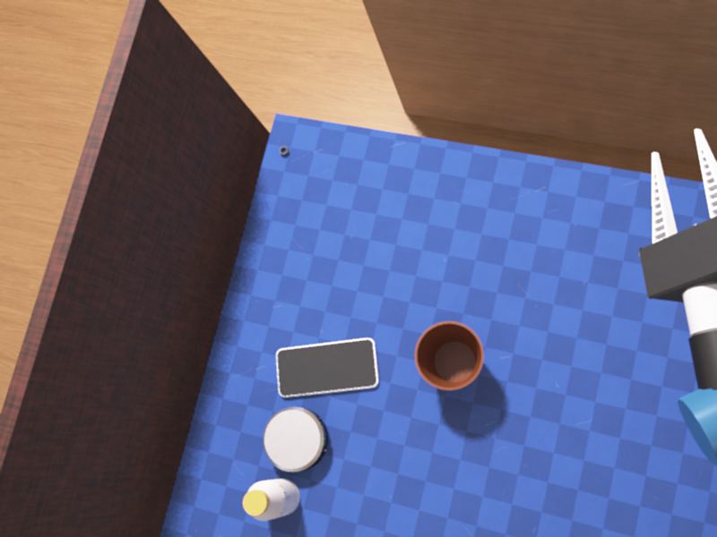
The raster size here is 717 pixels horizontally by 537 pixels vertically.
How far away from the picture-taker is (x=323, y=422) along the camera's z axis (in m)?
1.117

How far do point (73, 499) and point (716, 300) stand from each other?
0.767 meters

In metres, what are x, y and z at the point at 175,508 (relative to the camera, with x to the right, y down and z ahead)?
(-0.254, 0.334, 1.141)

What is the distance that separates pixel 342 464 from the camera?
110.7 centimetres

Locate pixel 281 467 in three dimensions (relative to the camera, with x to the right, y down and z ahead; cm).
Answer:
(-10.1, 26.4, 108.8)

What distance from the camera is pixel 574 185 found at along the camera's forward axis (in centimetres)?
112.2

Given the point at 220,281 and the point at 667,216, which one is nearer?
the point at 667,216

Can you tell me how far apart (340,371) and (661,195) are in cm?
50.9

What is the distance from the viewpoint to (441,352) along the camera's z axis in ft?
3.633

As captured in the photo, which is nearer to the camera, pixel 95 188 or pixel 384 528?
pixel 95 188

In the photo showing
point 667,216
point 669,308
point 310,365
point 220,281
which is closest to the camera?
point 667,216

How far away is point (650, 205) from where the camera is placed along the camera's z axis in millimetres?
1096

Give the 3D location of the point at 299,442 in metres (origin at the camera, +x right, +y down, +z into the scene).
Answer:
(-0.078, 0.231, 1.089)

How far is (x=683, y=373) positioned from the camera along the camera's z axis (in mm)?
1044

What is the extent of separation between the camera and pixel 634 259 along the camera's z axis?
1.086 m

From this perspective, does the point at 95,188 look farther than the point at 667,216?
Yes

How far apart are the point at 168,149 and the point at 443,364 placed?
0.459 m

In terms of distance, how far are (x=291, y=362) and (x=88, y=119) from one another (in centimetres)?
143.0

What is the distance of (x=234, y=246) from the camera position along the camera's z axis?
133.0cm

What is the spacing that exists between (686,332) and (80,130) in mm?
1777

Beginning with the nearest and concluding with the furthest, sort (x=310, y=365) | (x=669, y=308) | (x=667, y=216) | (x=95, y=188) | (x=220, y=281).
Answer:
1. (x=667, y=216)
2. (x=95, y=188)
3. (x=669, y=308)
4. (x=310, y=365)
5. (x=220, y=281)

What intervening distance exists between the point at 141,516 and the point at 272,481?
0.272 meters

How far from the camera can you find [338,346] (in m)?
1.134
